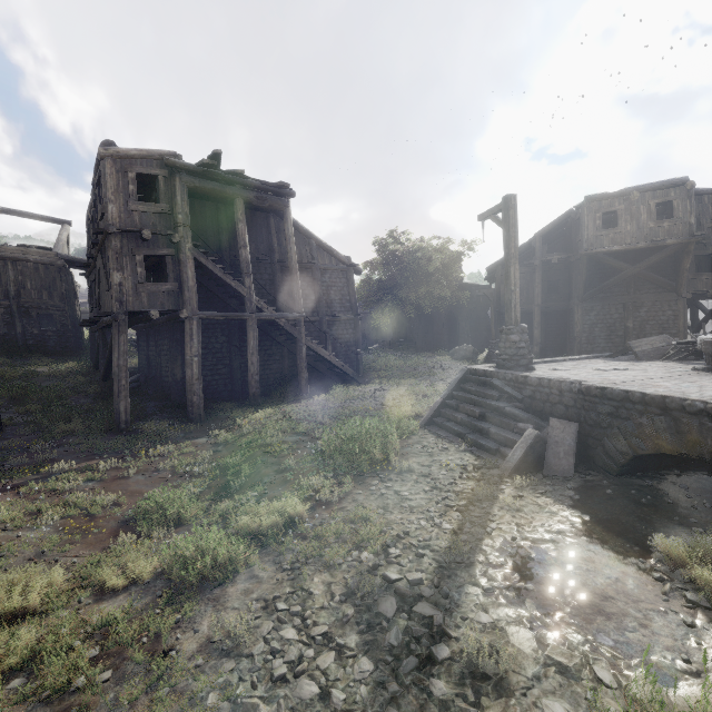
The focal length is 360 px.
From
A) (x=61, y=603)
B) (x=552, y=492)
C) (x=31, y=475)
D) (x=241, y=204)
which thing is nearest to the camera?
(x=61, y=603)

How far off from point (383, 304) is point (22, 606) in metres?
28.7

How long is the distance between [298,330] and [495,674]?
1429 centimetres

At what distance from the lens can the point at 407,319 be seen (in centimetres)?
3306

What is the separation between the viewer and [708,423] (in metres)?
4.93

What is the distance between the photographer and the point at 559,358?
1137 centimetres

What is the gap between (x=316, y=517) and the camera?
5391 millimetres

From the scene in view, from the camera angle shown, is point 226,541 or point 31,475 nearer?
point 226,541

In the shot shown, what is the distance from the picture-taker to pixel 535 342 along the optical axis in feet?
76.1

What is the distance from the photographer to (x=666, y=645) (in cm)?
309

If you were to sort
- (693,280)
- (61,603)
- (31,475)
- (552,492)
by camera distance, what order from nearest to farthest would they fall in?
(61,603)
(552,492)
(31,475)
(693,280)

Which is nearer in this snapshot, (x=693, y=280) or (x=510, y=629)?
(x=510, y=629)

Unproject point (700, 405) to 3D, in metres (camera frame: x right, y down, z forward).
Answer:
(4.85, 0.70, 5.01)

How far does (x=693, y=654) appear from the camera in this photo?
2994mm

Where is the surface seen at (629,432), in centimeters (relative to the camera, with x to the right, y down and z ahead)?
(459, 128, 598)

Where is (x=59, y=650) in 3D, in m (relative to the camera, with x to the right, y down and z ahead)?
(-2.80, 2.78, 3.36)

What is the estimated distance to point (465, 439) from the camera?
8.54m

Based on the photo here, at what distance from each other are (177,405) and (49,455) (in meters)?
5.37

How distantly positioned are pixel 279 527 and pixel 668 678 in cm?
428

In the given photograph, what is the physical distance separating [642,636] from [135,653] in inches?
183

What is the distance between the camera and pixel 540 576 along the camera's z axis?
4.01m

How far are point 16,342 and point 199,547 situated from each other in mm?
23868

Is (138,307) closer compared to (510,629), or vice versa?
(510,629)
